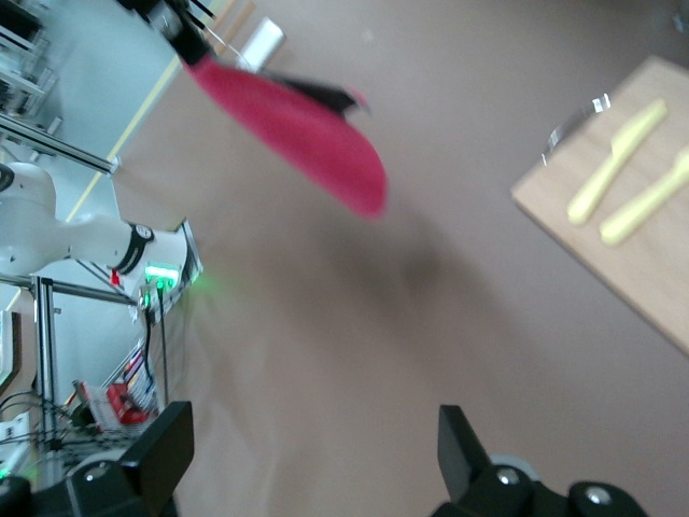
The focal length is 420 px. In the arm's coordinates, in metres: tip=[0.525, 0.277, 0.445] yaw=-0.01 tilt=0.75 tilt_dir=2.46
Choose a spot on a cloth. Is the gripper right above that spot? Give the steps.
Cloth: pixel (307, 135)
Where the gripper would land: (550, 398)
Gap right in the image: about -0.137 m
Gap up in the image: about 0.265 m
Image right, in the arm's axes = (cos(yaw), sin(yaw)) = (cos(-0.01), sin(-0.01)) = (1.000, -0.010)
Image up, in the arm's axes = (-sin(yaw), cos(yaw)) = (0.010, 1.000)
Move = gap right * image right + gap up * image up = -0.137 * (1.000, -0.010) + 0.265 * (0.010, 1.000) = (-0.134, 0.266) m
New position = tip + move = (0.525, 0.277) + (-0.134, 0.266) = (0.391, 0.543) m
Distance to move = sqrt((-0.134)^2 + 0.266^2) = 0.298 m
Lined up (within 0.02 m)? 0.298 >= 0.02, so no
